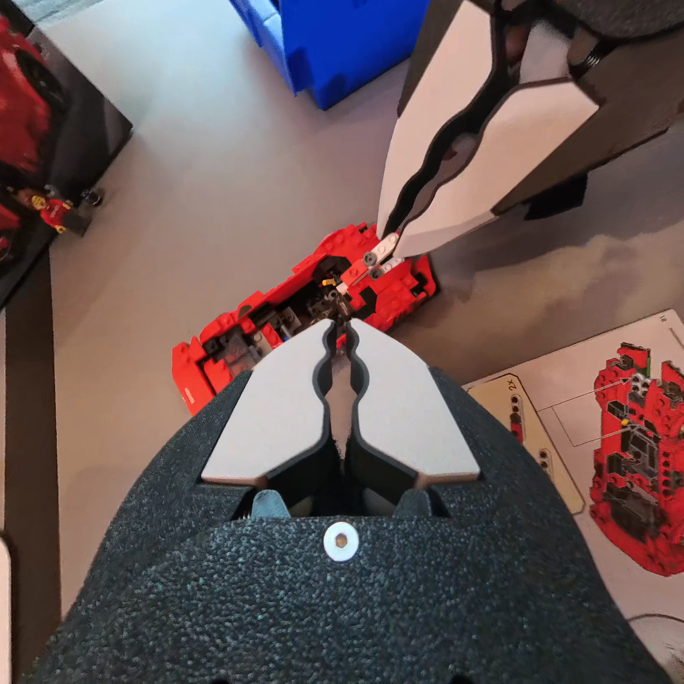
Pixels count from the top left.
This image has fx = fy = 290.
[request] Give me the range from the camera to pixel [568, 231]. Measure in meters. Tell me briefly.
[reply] In camera coordinates, pixel [568, 231] has a depth of 0.179 metres.
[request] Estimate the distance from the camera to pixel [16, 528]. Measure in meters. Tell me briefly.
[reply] The photo places pixel [16, 528] at a depth of 0.208 metres.
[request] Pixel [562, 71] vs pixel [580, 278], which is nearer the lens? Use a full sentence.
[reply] Between pixel [562, 71] and pixel [580, 278], the one more in the foreground is pixel [562, 71].
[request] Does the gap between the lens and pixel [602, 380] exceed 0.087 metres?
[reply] yes
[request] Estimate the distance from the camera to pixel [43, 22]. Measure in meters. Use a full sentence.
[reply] From where the picture was taken, pixel [43, 22] is about 1.440 metres away.
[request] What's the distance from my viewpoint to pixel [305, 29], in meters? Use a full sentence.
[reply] Relative to the camera, pixel [305, 29] sits at a depth of 0.173 metres.
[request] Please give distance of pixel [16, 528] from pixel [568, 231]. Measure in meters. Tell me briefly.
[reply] Going straight from pixel [16, 528] to pixel [568, 231] covers 0.430 metres.
